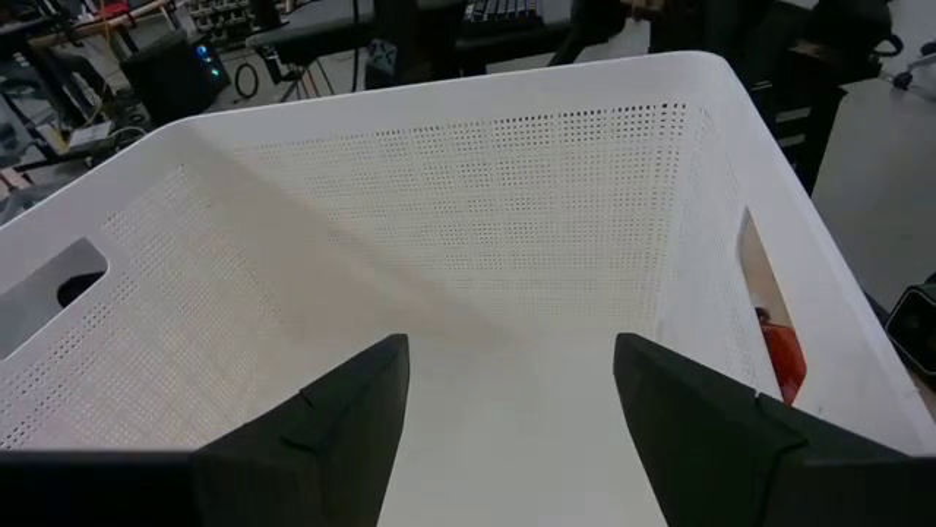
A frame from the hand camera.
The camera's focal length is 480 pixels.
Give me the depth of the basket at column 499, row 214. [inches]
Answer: 12.9
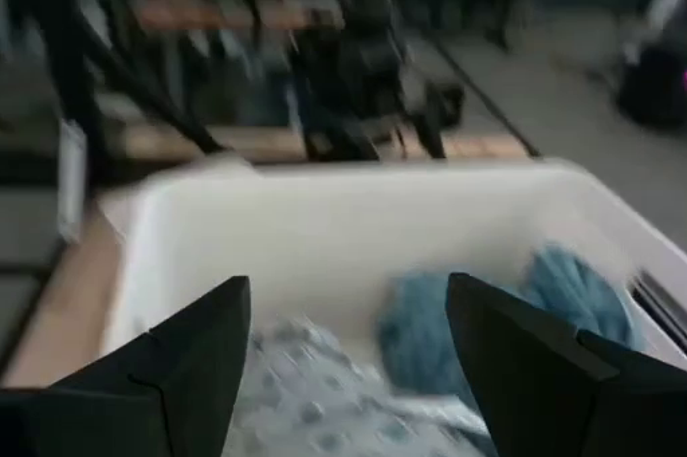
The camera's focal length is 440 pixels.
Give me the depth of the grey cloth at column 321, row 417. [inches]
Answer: 11.5
